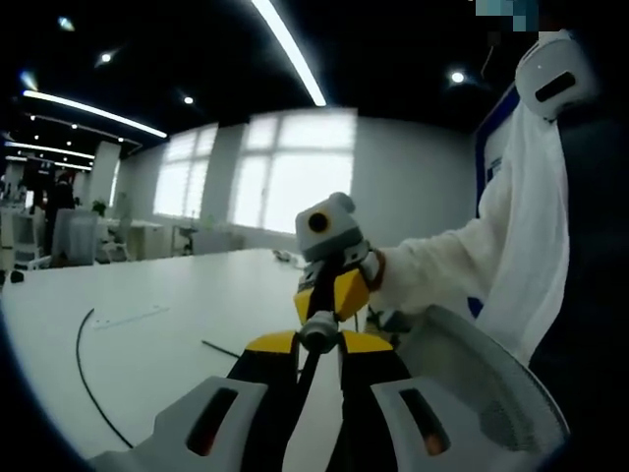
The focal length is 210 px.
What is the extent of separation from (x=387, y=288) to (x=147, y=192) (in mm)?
4839

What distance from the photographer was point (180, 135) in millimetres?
3043

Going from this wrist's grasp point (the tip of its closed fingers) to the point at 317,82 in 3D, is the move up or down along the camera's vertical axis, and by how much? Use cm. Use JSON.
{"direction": "up", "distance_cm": 168.5}

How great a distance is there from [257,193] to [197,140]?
5.697 ft

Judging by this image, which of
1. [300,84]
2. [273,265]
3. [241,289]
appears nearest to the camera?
[241,289]

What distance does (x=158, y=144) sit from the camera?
3.203 m

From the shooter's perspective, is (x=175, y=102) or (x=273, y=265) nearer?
(x=273, y=265)

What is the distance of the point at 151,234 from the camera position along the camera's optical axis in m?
2.410

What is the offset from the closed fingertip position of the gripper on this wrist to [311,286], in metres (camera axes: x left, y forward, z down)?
(0.009, 0.077, -0.012)

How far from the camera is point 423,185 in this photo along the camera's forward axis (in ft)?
7.052

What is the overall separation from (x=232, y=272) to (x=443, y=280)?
1.034m

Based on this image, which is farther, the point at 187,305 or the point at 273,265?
the point at 273,265

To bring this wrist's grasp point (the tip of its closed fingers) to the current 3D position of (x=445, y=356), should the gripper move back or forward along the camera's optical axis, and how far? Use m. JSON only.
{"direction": "forward", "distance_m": 0.078}

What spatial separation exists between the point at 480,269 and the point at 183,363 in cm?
59.6

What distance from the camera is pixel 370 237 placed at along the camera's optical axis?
233.6 centimetres

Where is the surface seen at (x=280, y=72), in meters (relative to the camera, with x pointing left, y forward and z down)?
(0.451, 1.944, -2.032)

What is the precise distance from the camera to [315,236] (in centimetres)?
24.7

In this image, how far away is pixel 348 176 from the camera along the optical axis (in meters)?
2.408

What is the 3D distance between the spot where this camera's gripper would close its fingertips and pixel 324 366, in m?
0.381

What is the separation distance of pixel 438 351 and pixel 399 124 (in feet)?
8.741

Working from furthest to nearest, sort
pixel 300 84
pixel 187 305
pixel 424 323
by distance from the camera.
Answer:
pixel 300 84 > pixel 187 305 > pixel 424 323

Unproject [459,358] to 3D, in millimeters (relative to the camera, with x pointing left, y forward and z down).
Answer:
(-166, 170, 142)

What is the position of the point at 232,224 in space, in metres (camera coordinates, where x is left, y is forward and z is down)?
(1.200, 2.777, -0.179)

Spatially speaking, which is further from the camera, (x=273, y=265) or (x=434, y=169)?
(x=434, y=169)

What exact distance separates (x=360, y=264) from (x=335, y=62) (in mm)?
2455

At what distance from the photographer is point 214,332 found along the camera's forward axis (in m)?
0.466

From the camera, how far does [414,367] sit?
234 millimetres
